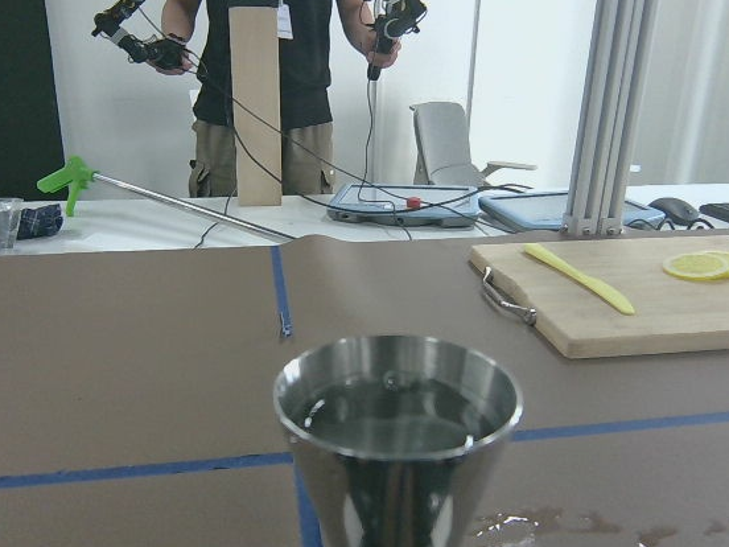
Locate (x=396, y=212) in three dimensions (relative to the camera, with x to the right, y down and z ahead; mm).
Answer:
(61, -117, 1169)

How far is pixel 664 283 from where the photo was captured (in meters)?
0.588

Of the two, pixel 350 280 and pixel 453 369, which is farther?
pixel 350 280

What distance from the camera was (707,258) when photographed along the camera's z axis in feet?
2.060

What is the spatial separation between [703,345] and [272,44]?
0.993 metres

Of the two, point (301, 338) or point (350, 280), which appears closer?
point (301, 338)

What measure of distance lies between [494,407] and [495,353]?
32.3 cm

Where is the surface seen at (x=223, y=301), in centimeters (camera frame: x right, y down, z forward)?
(-13.2, 2.7, 57.4)

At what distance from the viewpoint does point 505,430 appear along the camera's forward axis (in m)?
0.160

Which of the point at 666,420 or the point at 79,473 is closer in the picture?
the point at 79,473

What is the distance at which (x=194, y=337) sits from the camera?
19.80 inches

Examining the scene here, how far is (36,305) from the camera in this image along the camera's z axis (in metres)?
0.556

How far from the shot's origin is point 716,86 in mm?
2448

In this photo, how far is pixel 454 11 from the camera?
2531mm

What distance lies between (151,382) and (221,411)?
6.8cm

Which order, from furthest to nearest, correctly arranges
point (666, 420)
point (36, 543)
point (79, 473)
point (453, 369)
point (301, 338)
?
point (301, 338), point (666, 420), point (79, 473), point (36, 543), point (453, 369)

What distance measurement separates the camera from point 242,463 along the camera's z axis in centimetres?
35.6

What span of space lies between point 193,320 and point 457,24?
2.347 m

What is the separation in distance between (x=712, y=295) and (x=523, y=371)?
0.741ft

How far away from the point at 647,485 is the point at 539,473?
0.058 metres

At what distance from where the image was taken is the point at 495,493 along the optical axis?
0.337 meters

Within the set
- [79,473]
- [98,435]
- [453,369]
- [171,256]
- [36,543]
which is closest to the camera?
[453,369]

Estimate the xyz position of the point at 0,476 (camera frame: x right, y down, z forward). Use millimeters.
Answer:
(-204, 114, 339)
